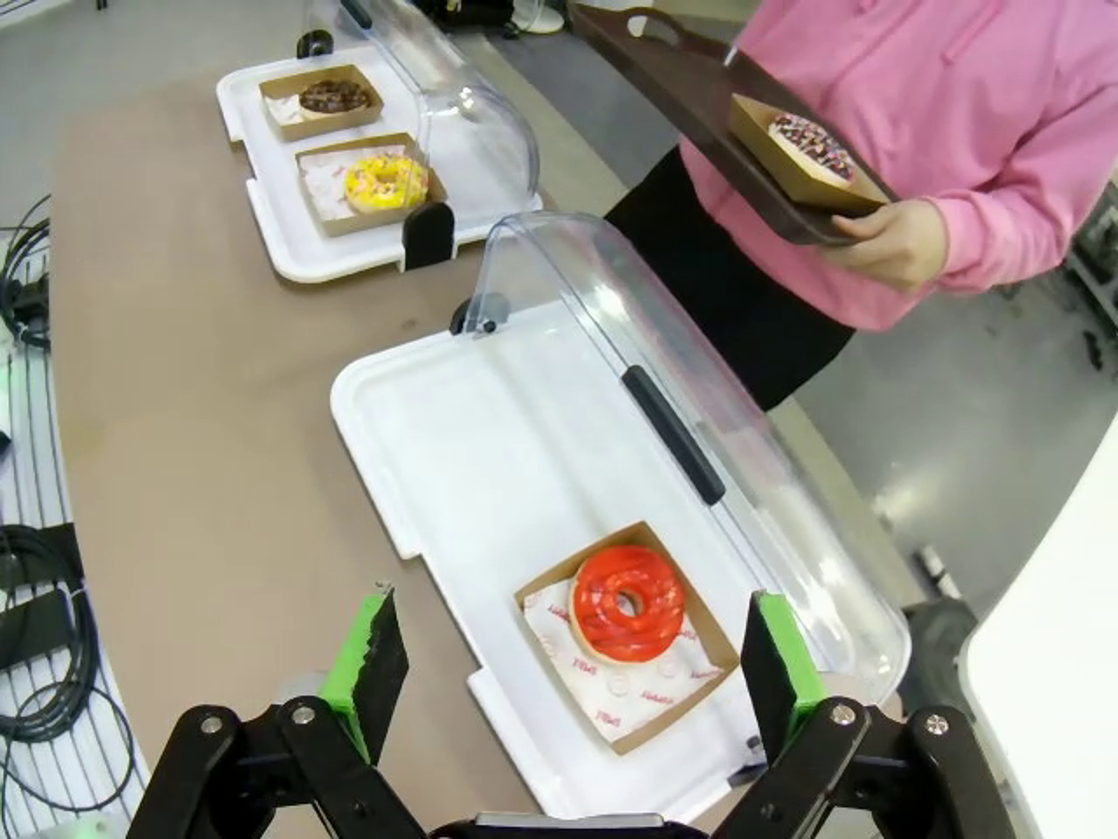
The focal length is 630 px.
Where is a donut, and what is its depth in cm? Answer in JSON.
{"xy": [615, 633], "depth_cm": 45.2}
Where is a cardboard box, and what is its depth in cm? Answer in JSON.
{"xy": [720, 651], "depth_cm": 47.4}
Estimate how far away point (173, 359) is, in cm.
51.1
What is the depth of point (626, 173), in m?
2.31
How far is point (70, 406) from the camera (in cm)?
45.9
